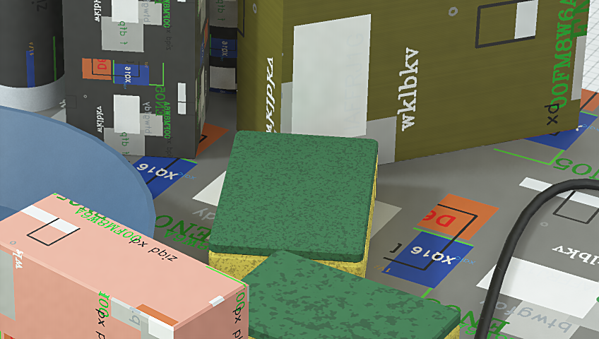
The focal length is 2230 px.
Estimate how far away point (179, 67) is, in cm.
114.3
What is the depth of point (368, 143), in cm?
112.4
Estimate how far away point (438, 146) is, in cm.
117.7
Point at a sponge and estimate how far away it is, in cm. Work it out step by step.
Location: (295, 201)
Opposite edges: (218, 203), (372, 213)
Size in the image = sqrt((372 - 218)^2 + (213 - 203)^2) = 154 px
True size: about 7.4 cm
Depth = focal length * true size / size in the image = 2230 * 7.4 / 154 = 107.2 cm
